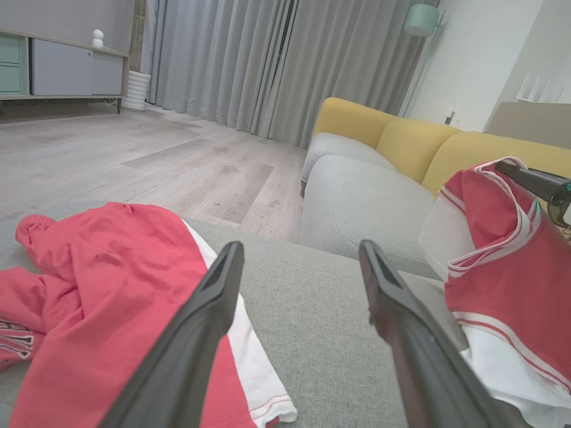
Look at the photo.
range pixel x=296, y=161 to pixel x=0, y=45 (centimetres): 205
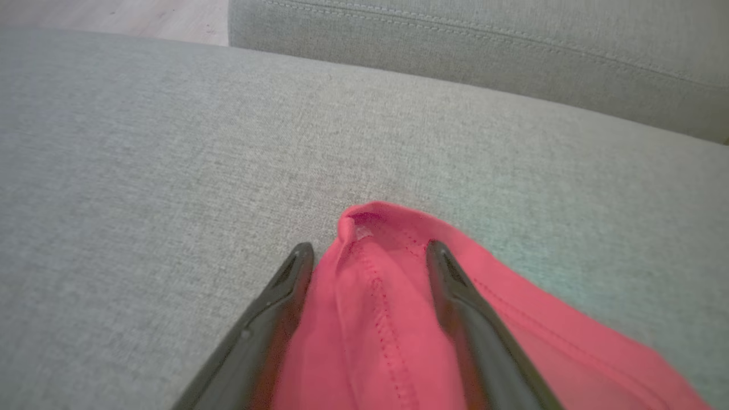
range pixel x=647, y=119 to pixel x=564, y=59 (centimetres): 11
